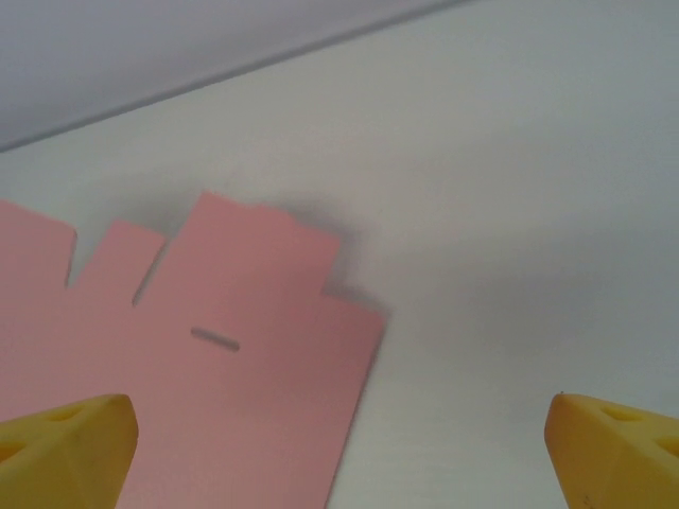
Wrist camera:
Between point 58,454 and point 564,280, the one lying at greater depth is point 564,280.
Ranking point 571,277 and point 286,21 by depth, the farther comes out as point 286,21.
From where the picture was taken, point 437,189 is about 11 in away.
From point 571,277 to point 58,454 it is 9 in.
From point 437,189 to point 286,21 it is 12 in.
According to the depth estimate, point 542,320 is 9 in from the camera.
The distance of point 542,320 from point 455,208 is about 4 in.
